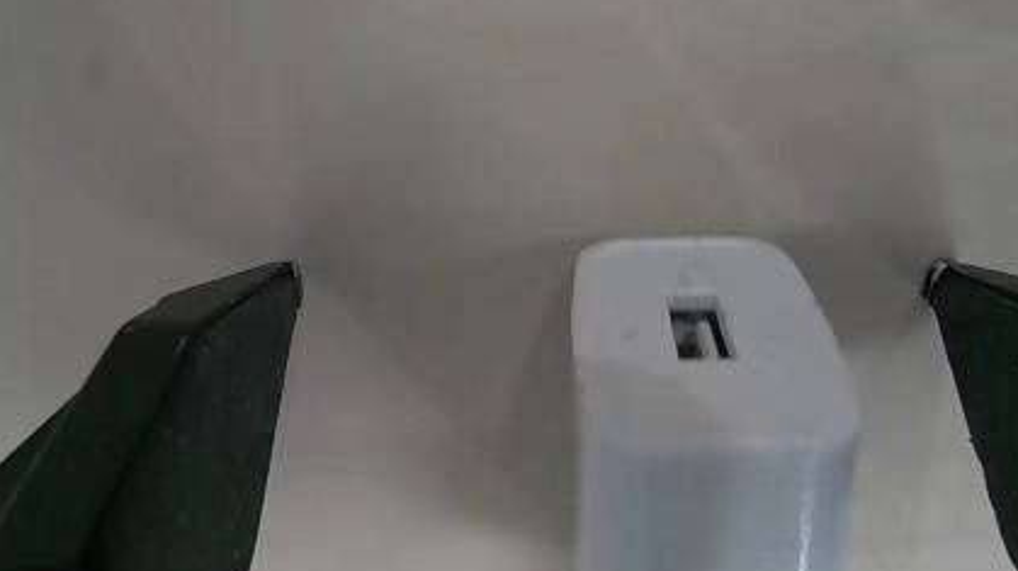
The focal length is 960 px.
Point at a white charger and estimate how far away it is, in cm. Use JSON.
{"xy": [720, 419], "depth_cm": 7.9}
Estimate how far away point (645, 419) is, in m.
0.079
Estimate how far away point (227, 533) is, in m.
0.079
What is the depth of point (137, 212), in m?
0.098
